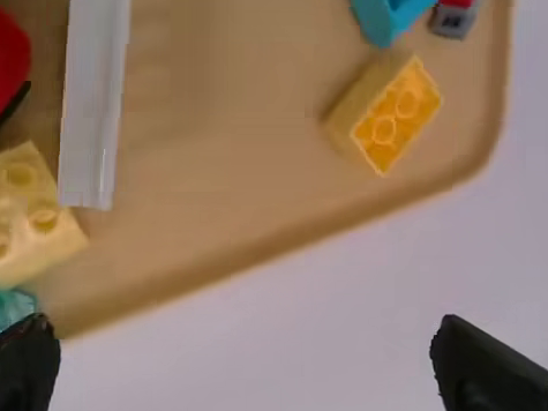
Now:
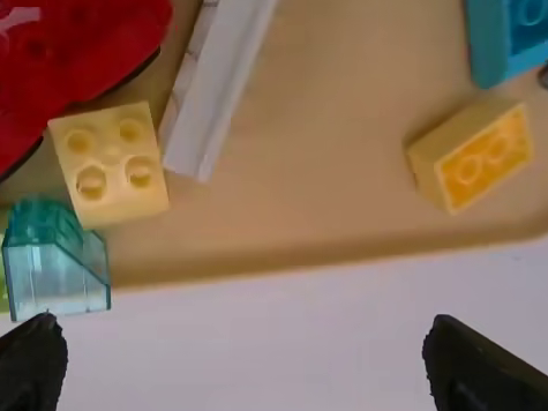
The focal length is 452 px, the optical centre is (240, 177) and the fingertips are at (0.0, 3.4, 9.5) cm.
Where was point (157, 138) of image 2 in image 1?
[54, 176]
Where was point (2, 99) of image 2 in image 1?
out of view
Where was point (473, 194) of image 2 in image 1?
[397, 152]
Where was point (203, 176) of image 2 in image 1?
[105, 203]
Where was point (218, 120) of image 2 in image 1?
[102, 141]
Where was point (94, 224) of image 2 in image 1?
[12, 282]
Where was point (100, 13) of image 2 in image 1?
out of view
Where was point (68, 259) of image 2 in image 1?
out of view
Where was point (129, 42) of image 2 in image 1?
out of view
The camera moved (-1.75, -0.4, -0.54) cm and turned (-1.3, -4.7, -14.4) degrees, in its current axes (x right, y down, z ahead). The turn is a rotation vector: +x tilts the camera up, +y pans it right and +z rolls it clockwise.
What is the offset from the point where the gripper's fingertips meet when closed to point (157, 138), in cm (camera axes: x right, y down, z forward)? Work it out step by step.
Match in image 1: (54, 176)
Lens distortion: small
Without the rotation = (54, 176) rotated by (1.3, 4.7, 14.4) degrees = (103, 126)
Shift in x = 103 - 157 = -54 px
Pixels from centre = 103 - 240 = -137 px
Depth = (focal length × move right - pixels from centre × move ahead) / shift = (452 × (-1.75) - (-137) × (-0.54)) / (-54) = (-791 - 73.98) / (-54) = -864.98 / (-54) = 16.0 cm
Right of the camera = (x - centre x) × depth / focal length = (157 - 240) × 16.0 / 452 = -2.9 cm
Down from the camera = (y - centre y) × depth / focal length = (138 - 177) × 16.0 / 452 = -1.4 cm
From the fingertips = (right, down, depth) - fingertips = (-2.9, -1.4, 16.0) - (0.0, 3.4, 9.5) = (-2.9, -4.8, 6.5) cm
Between the fingers? no
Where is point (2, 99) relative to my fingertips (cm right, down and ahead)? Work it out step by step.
Match in image 1: out of view, so can't triangulate
Estimated depth ≈ 13.2 cm
Right of the camera = (x - centre x) × depth / focal length = (2 - 240) × 13.2 / 452 = -7.0 cm
Down from the camera = (y - centre y) × depth / focal length = (99 - 177) × 13.2 / 452 = -2.3 cm
From the fingertips = (right, down, depth) - fingertips = (-7.0, -2.3, 13.2) - (0.0, 3.4, 9.5) = (-7.0, -5.7, 3.7) cm
Between the fingers? no
